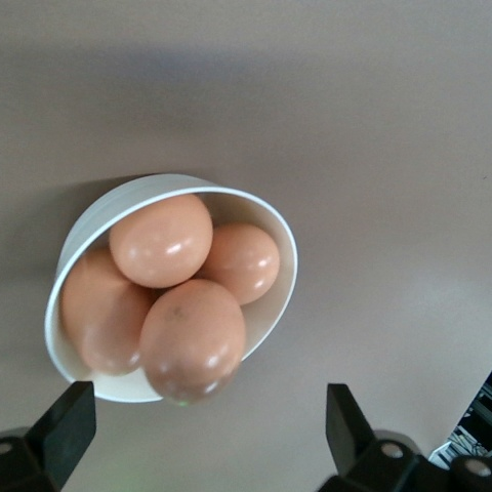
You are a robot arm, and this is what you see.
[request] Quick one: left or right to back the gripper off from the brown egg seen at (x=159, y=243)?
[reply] Right
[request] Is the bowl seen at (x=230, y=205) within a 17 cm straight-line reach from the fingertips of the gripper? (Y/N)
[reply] Y
